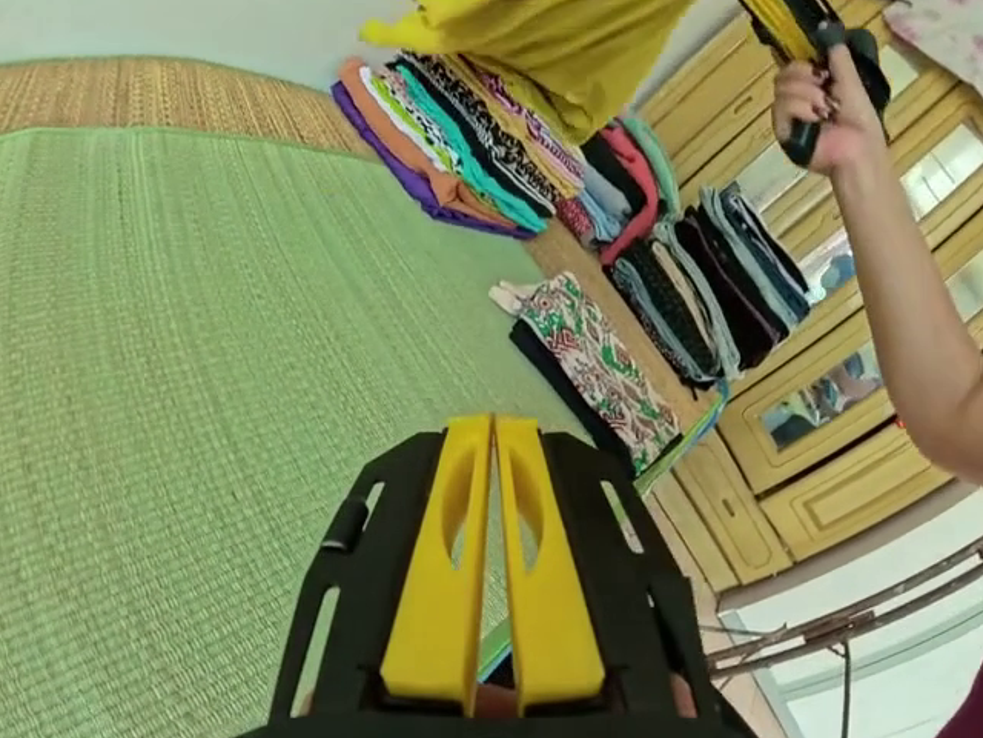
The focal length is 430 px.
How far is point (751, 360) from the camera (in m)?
1.253
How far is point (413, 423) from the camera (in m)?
0.523
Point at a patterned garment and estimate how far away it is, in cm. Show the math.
Pixel: (573, 328)
Edges: (541, 287), (662, 453)
Size in the image = √((662 - 541)² + (453 - 287)²) = 205 px
Real size ≈ 42.2 cm
Distance from the camera = focal length × real size / size in the image = 430 × 42.2 / 205 = 88.5 cm
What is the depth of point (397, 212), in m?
0.776
